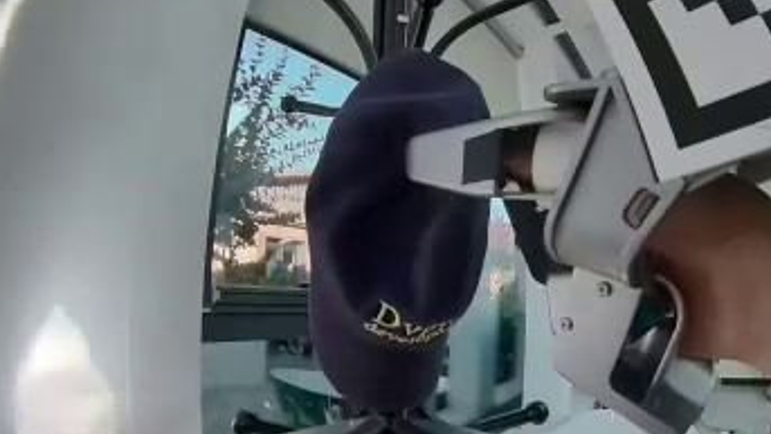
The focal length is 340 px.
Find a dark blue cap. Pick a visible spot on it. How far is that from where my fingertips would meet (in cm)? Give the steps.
Where the fingertips would meet: at (403, 415), depth ≈ 11.0 cm
Dark blue cap: at (394, 248), depth ≈ 19.6 cm
Forward = object depth - fingertip depth = 19.6 - 11.0 = 8.6 cm
Right of the fingertips ≈ 0.0 cm
Down from the fingertips ≈ -6.0 cm
Total distance = √(forward² + right² + down²) = √(8.6² + 0.0² + (-6.0)²) = 10.5 cm
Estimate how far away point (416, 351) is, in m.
0.233
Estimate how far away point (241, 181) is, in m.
0.705
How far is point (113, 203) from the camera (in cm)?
33.4
